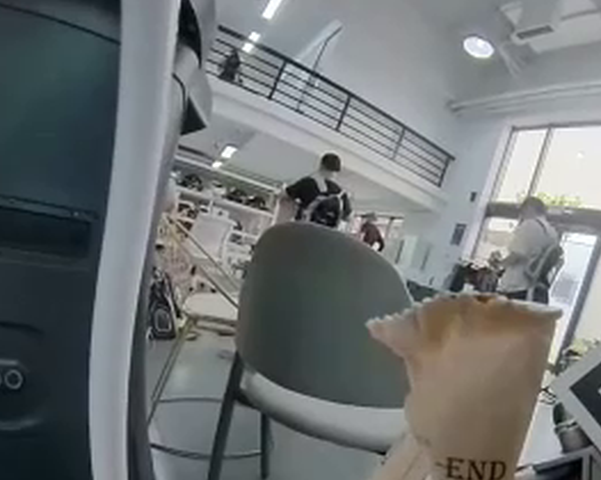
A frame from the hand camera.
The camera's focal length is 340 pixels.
<question>distance from camera to the surface at <321, 46>?
[A] 3.08 meters
[B] 0.83 meters
[C] 1.60 meters
[D] 5.91 meters</question>
<answer>[D]</answer>
<question>From where this photo was taken, how far away is the surface at <561, 99>?
[A] 11.99 meters
[B] 2.79 meters
[C] 4.53 meters
[D] 7.37 meters</question>
<answer>[C]</answer>
<question>Along the viewing direction, how far away is the surface at <337, 353>?
[A] 0.27 meters
[B] 0.53 meters
[C] 1.04 meters
[D] 0.14 meters</question>
<answer>[B]</answer>
